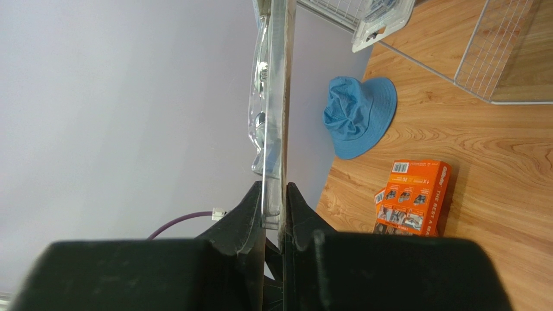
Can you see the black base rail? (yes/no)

No.

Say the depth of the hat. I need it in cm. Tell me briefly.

It's roughly 66.0 cm from the lens.

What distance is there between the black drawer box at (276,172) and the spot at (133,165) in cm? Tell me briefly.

No black drawer box in view, so I can't say.

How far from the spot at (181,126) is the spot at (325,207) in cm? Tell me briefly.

Roughly 45.9 cm in a straight line.

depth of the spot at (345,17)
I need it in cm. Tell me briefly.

I'd estimate 82.2 cm.

